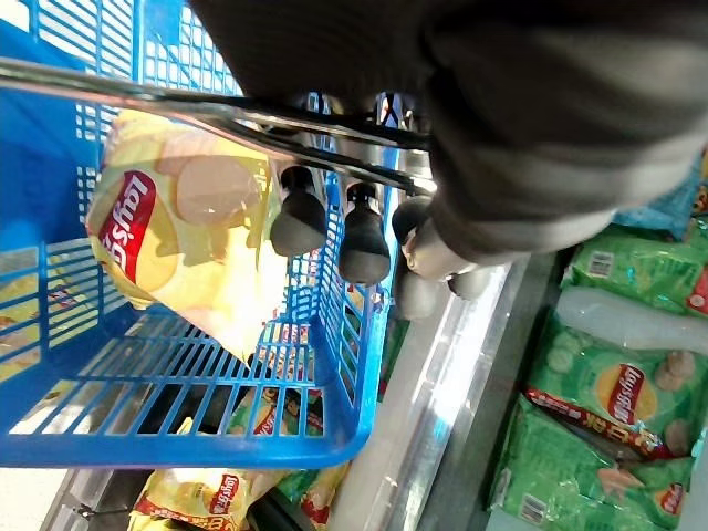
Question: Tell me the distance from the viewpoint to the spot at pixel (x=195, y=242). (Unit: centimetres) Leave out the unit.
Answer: 20.3

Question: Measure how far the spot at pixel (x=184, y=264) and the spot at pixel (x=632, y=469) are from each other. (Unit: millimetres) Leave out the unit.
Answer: 495

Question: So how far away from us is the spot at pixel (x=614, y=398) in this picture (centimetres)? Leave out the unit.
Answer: 41.1

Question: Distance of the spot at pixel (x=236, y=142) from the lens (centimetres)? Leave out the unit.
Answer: 10.2

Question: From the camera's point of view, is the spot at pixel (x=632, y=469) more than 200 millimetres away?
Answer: yes

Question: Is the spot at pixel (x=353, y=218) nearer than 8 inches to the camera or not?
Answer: yes

